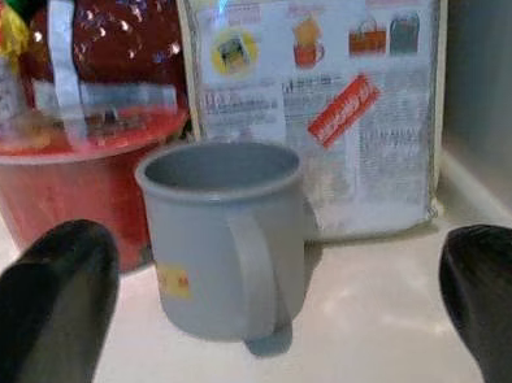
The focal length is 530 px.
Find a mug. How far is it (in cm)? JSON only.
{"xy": [221, 236], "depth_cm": 22.8}
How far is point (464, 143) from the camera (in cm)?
32.8
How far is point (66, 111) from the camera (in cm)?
37.2
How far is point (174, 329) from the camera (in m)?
0.27
